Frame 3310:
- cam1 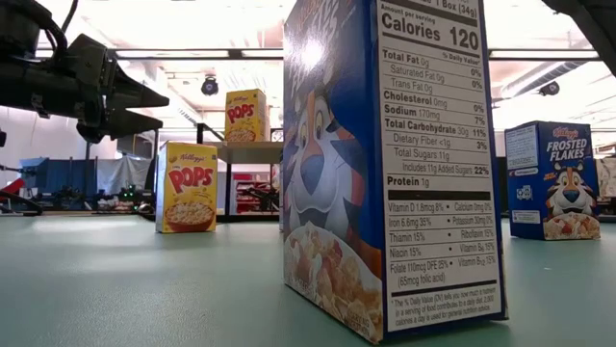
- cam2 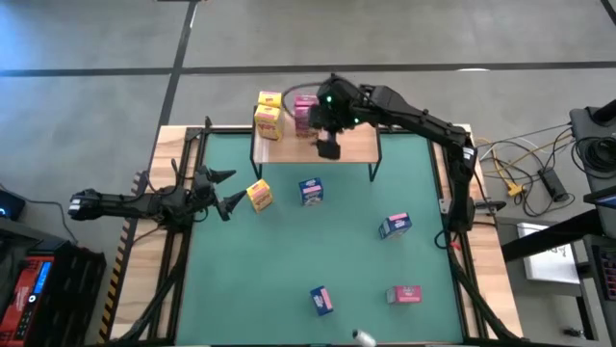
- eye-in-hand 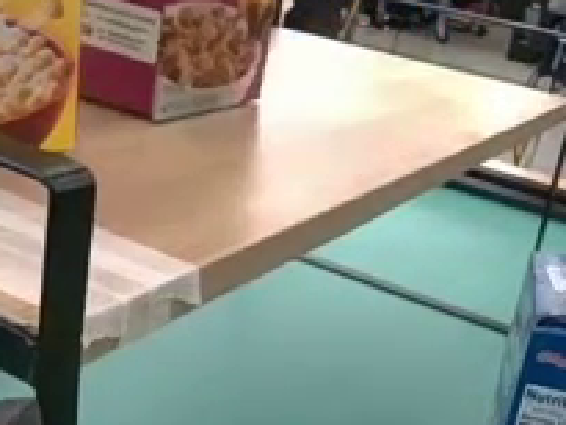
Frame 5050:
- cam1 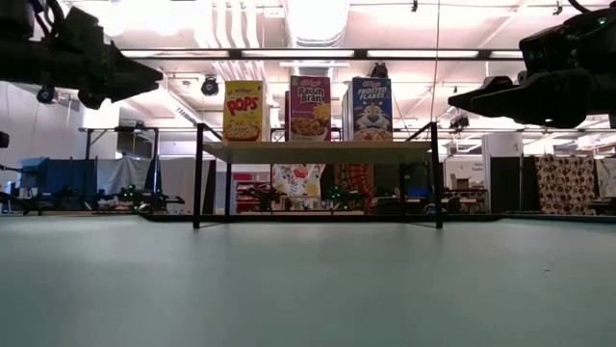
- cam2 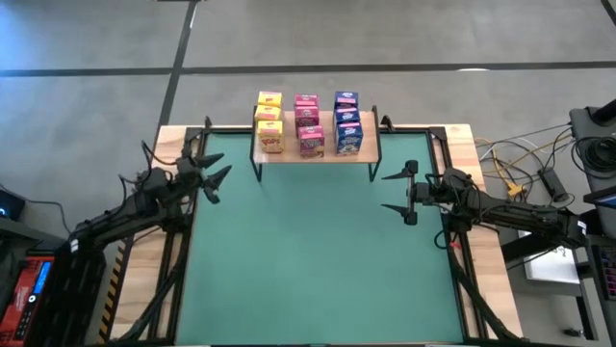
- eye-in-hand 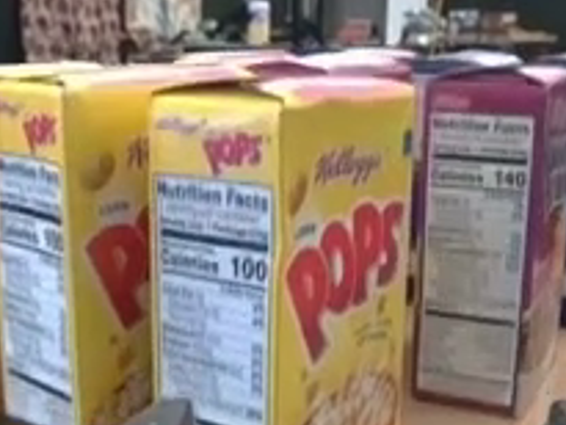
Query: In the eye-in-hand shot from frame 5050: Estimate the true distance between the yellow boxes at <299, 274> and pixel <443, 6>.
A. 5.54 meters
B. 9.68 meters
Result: A
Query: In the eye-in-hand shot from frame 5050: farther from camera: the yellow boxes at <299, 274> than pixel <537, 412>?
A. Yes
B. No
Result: B
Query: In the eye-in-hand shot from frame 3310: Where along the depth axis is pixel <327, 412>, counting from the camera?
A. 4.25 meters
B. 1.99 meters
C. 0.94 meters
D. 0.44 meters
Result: D
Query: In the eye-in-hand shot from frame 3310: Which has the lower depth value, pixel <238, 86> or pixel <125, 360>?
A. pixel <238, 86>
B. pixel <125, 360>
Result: A
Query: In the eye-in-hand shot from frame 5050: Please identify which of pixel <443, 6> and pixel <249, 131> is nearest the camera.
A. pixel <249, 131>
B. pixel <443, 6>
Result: A
